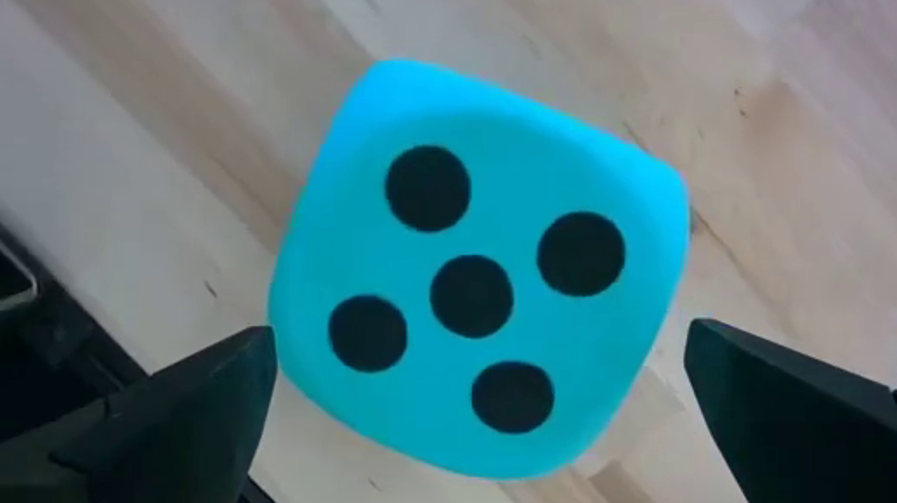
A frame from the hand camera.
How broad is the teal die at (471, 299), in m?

0.080 m.

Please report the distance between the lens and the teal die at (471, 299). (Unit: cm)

11.8 cm.

